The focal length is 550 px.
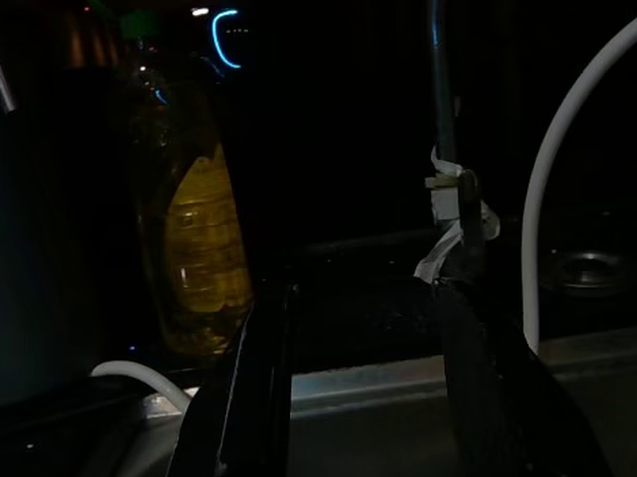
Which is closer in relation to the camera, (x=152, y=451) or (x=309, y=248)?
(x=152, y=451)

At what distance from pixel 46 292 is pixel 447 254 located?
28.8 cm

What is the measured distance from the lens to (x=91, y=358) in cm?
42.2

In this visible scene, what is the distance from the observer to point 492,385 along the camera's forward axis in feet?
0.251

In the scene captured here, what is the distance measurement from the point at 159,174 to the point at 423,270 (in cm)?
21.1

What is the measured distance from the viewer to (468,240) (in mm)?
370

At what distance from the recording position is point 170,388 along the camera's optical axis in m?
0.397

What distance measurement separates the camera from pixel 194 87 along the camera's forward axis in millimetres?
394

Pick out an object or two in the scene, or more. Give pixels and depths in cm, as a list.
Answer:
- tap (443, 79): 37.6 cm

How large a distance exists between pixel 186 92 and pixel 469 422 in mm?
357

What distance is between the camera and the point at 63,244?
39.9 centimetres

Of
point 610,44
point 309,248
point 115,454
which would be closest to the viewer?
point 610,44

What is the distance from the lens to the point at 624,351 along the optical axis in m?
0.381

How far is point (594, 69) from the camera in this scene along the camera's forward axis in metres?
0.294

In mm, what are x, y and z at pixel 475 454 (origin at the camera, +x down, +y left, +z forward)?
(31, -23, 79)

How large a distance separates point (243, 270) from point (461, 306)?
0.345m

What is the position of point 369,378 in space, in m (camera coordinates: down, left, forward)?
(0.103, -0.038, 0.402)

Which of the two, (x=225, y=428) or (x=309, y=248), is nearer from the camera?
(x=225, y=428)
